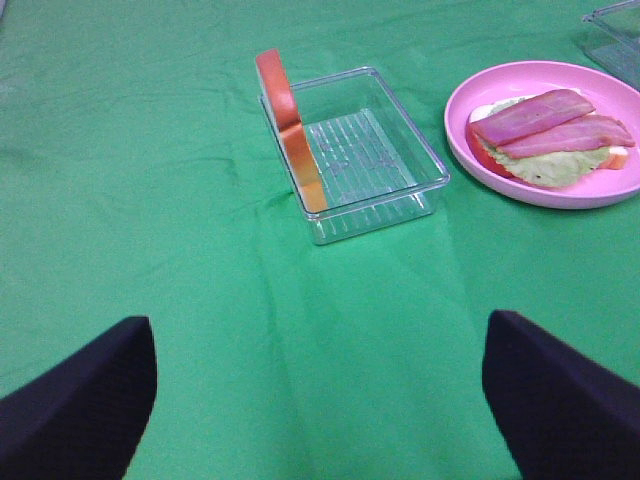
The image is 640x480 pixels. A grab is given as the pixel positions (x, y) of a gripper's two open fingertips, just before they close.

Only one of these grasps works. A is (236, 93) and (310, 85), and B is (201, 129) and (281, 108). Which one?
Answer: A

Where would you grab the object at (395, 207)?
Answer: [[242, 89], [299, 78]]

